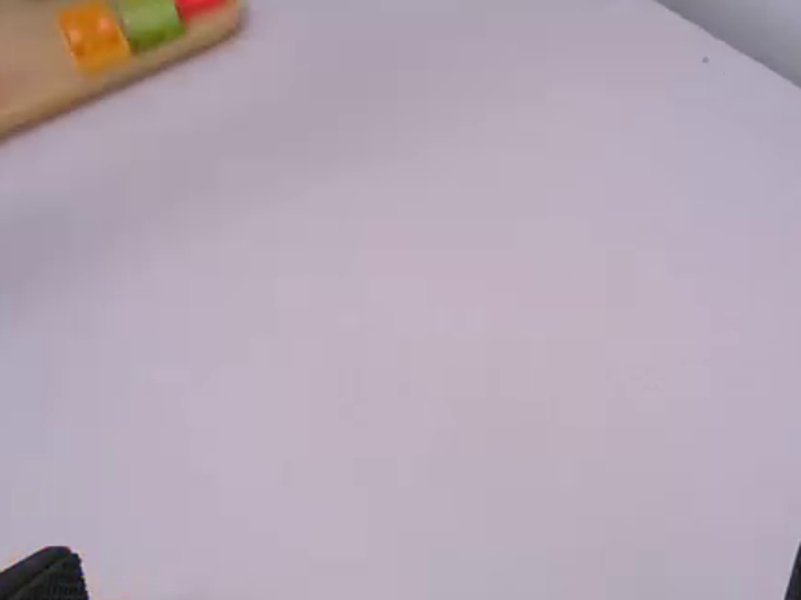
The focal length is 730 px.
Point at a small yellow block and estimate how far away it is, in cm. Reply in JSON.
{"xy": [95, 39], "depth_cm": 43.1}
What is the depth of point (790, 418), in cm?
27.7
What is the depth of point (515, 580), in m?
0.252
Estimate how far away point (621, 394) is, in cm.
28.9
